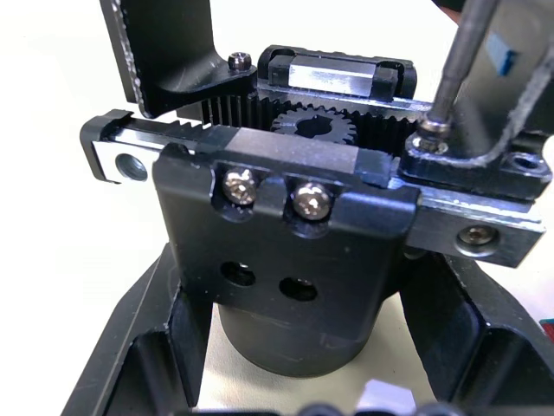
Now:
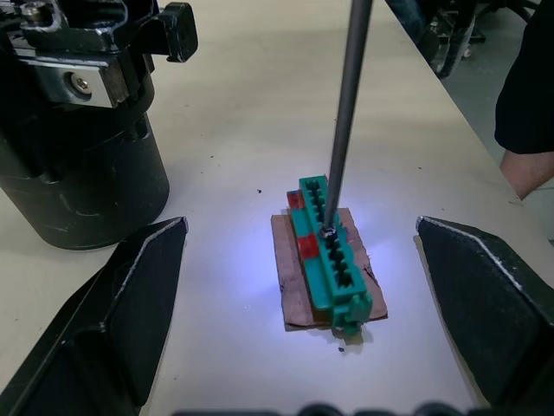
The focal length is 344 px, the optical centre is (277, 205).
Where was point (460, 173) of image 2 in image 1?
out of view
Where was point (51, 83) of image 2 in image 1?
[436, 230]
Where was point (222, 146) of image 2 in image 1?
hidden
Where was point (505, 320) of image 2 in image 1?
on the gripper
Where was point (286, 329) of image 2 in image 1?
out of view
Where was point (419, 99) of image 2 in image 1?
out of view
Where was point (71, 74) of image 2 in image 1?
[473, 223]
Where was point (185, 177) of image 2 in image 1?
hidden
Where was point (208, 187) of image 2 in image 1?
hidden
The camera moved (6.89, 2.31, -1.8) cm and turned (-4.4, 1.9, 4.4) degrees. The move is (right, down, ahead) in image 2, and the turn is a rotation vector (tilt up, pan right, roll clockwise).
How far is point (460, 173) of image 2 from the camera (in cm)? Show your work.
Match in image 1: out of view, so can't triangulate
Depth by eye ≈ 13.5 cm
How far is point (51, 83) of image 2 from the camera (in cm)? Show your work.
Match in image 1: (436, 230)
Lens distortion: small
With the camera's turn undone = (436, 230) rotated by (4.4, -1.9, -4.4) degrees = (423, 192)
Shift in x = 423 − 51 = 372 px
Pixels from centre = 423 − 277 = 146 px
Depth = (focal length × move right − pixels from centre × move ahead) ÷ shift = (344 × 6.89 − 146 × (-1.8)) ÷ 372 = (2370.16 − (-262.8)) ÷ 372 = 2632.96 ÷ 372 = 7.1 cm
